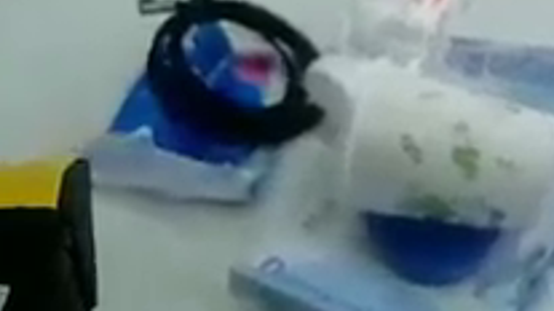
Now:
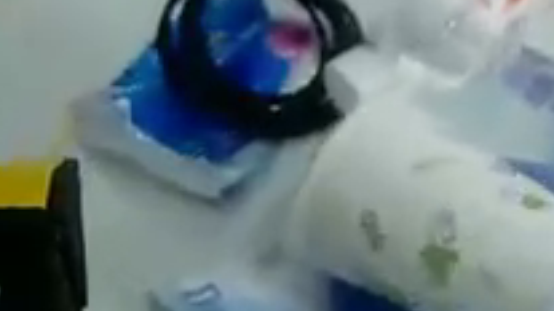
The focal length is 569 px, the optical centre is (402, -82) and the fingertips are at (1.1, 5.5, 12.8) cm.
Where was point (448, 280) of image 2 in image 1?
[476, 174]
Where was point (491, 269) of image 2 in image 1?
[504, 157]
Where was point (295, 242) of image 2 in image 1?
[346, 187]
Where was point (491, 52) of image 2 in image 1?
[429, 43]
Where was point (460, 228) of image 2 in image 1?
[473, 132]
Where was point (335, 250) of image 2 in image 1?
[385, 177]
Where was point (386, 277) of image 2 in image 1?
[428, 188]
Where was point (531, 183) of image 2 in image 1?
[505, 101]
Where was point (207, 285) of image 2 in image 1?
[270, 258]
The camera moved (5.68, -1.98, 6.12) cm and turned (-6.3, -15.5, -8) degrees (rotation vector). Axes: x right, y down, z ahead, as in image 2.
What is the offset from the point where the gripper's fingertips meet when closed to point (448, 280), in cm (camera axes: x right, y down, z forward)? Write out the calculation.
Match in image 1: (476, 174)
Lens distortion: significant, but it mostly cancels in the depth
With the camera's turn undone = (476, 174) rotated by (6.3, 15.5, 8) degrees = (601, 134)
Shift in x = 601 − 448 = 153 px
Pixels from centre = 601 − 402 = 199 px
Depth = (focal length × move right − pixels from centre × move ahead) ÷ shift = (569 × 5.68 − 199 × 6.12) ÷ 153 = (3231.92 − 1217.88) ÷ 153 = 2014.04 ÷ 153 = 13.2 cm
Right of the camera ≈ 1.2 cm
Down from the camera ≈ 9.9 cm
Offset = (right, down, depth) − fingertips = (1.2, 9.9, 13.2) − (1.1, 5.5, 12.8) = (0.1, 4.4, 0.4) cm
Between the fingers? no
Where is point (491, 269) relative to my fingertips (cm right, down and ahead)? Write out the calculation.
Match in image 1: (504, 157)
Lens distortion: too large to triangulate
Depth by eye ≈ 13.3 cm
Right of the camera ≈ 2.4 cm
Down from the camera ≈ 9.6 cm
Offset = (right, down, depth) − fingertips = (2.4, 9.6, 13.3) − (1.1, 5.5, 12.8) = (1.3, 4.1, 0.5) cm
Between the fingers? no
